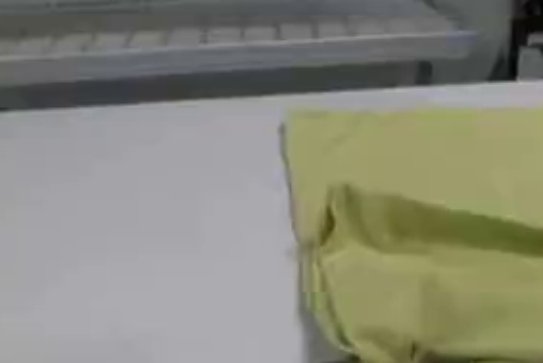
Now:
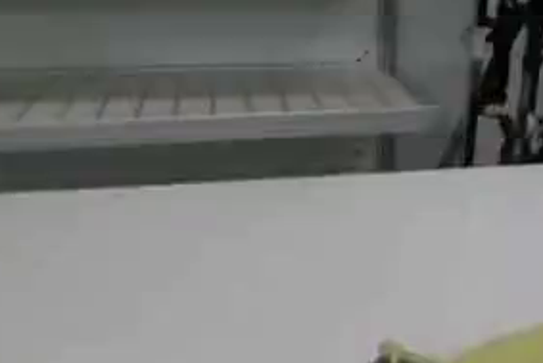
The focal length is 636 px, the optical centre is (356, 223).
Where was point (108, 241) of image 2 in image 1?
[128, 155]
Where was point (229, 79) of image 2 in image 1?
[259, 10]
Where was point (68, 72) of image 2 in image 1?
[95, 6]
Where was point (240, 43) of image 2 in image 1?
out of view
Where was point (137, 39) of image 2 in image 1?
out of view
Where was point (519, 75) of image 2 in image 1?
out of view
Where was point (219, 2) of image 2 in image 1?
out of view
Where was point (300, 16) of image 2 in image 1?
out of view
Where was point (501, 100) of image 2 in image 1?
out of view
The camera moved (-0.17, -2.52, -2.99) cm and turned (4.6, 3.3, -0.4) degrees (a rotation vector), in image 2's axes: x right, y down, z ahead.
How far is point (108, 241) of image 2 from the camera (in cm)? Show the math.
Match in image 1: (128, 155)
Lens distortion: small
Corrected for the turn = (128, 155) rotated by (-4.6, -3.3, 0.4) degrees = (87, 204)
Disparity in y = 204 - 241 = -37 px
Pixels from centre = 204 - 223 = -19 px
Depth = (focal length * move down - pixels from centre * move ahead) / disparity = (636 * (-2.52) - (-19) * (-2.99)) / (-37) = (-1602.72 - 56.81) / (-37) = -1659.53 / (-37) = 44.9 cm
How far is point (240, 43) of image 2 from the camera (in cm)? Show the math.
Match in image 1: out of view, so can't triangulate
Depth by eye ≈ 128.2 cm
